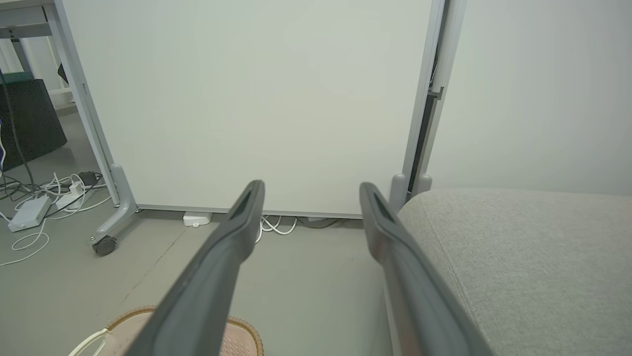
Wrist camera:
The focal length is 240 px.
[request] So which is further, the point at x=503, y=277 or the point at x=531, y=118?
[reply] the point at x=531, y=118
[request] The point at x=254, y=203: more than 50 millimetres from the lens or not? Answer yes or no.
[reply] yes
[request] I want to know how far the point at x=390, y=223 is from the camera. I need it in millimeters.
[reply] 78 millimetres
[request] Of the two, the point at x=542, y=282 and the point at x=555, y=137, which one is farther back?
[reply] the point at x=555, y=137
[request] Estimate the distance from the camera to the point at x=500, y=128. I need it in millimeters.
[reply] 657 millimetres
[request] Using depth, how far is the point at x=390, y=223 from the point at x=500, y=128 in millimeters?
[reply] 778 millimetres
